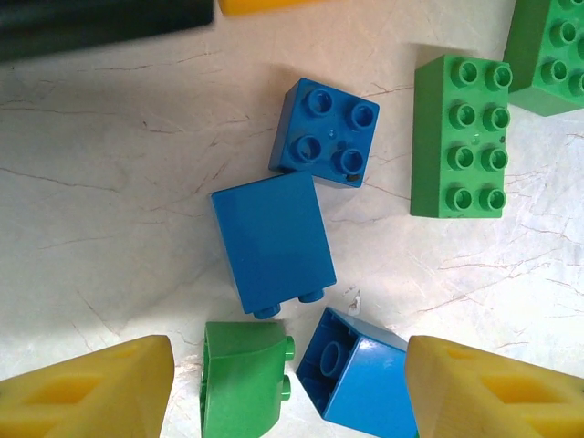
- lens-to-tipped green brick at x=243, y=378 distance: 11.4 cm.
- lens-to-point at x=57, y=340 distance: 12.5 cm.
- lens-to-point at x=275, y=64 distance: 13.8 cm.
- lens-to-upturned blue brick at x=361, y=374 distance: 12.2 cm.
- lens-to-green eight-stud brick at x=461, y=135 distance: 14.0 cm.
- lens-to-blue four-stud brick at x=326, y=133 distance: 12.6 cm.
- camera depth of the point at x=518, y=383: 6.9 cm.
